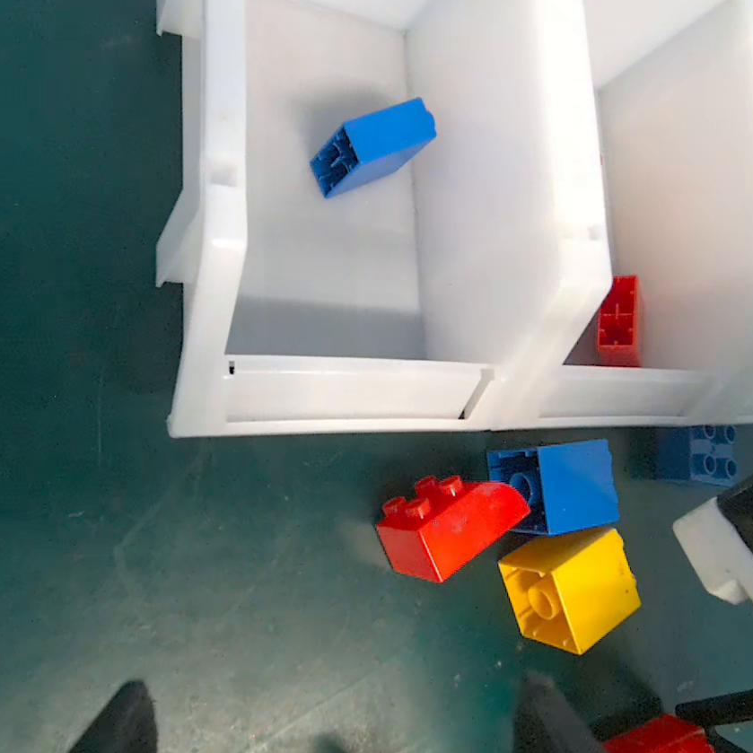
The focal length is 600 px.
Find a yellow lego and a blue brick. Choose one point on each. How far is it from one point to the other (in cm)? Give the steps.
Yellow lego: pixel (567, 576), depth ≈ 22.9 cm
Blue brick: pixel (561, 475), depth ≈ 23.4 cm
Offset across the image ≈ 3.5 cm
Depth offset = 23.4 - 22.9 = 0.5 cm
Distance = √(offset across the image² + depth offset²) = √(3.5² + 0.5²) = 3.5 cm
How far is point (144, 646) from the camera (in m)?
0.19
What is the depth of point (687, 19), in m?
0.27
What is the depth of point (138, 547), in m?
0.20
